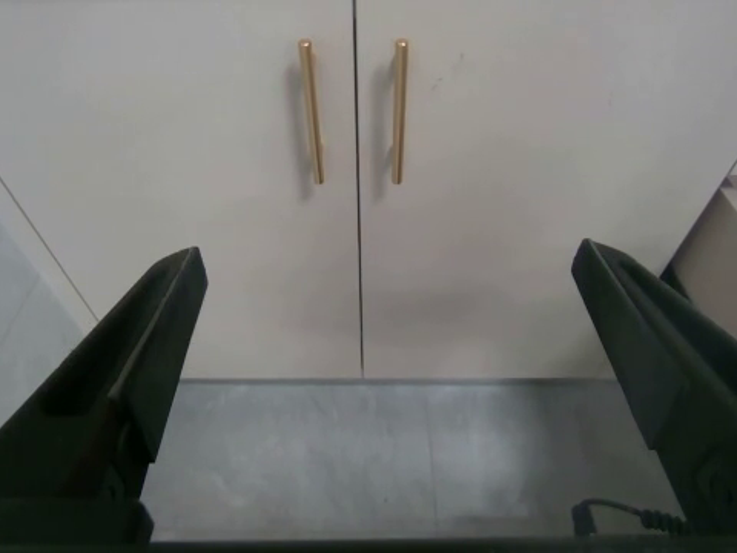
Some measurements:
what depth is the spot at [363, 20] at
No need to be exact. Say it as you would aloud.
forty-one centimetres

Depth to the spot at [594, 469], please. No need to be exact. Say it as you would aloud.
eighty-seven centimetres

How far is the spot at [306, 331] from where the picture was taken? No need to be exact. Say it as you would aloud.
seventy-five centimetres

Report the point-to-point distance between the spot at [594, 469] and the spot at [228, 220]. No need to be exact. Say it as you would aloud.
seventy-five centimetres

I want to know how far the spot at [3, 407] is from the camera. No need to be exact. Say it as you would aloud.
fifty-seven centimetres

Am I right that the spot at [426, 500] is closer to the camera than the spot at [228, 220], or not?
no

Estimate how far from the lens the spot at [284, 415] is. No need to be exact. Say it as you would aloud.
ninety-one centimetres

